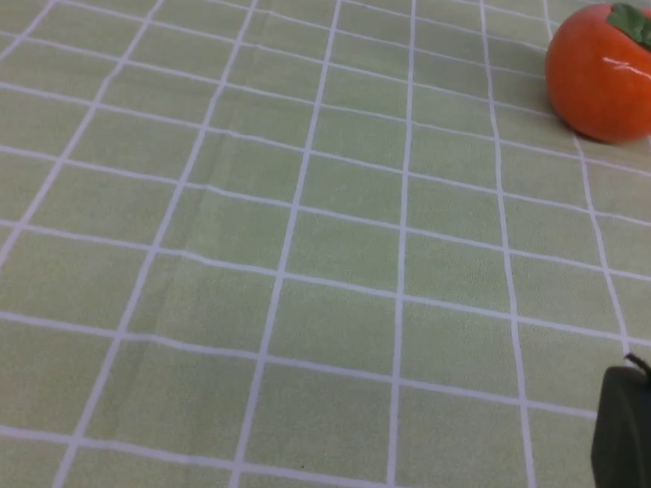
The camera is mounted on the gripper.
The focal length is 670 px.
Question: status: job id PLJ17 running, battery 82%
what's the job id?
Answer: PLJ17

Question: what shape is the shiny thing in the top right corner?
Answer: round, slightly squashed

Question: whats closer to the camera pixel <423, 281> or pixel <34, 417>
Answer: Pixel <34, 417>.

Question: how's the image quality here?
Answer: a bit soft and grainy

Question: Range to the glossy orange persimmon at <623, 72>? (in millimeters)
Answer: 322 mm.

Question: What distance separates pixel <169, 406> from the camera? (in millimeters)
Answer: 207 mm.

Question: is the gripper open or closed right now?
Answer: i can't tell, since the gripper's jaws aren't clearly in view.

